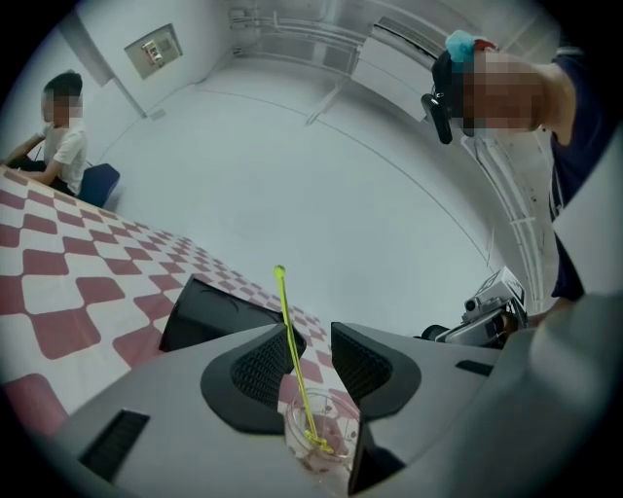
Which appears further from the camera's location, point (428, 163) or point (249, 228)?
point (428, 163)

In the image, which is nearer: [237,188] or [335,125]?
[237,188]

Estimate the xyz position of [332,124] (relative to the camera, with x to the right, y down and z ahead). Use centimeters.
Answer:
(18.5, -110.4, 105.8)

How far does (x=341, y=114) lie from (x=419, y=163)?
907 mm

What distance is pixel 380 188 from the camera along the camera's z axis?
102.4 cm

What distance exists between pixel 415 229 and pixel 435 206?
408 mm

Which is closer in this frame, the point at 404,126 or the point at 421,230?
the point at 421,230

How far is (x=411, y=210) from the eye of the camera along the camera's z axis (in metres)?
1.043

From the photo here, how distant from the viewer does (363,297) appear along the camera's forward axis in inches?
35.79

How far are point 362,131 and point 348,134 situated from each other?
171 mm

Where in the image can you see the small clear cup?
(321, 441)

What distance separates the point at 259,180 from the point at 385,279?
110.3 cm

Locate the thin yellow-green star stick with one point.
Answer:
[293,360]

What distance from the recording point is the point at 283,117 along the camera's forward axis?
1008mm

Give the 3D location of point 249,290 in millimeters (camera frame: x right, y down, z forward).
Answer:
(-296, 195, 662)

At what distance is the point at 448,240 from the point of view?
1.076 meters

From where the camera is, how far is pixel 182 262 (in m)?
0.448

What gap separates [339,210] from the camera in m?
0.953

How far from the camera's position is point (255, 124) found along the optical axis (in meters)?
0.968
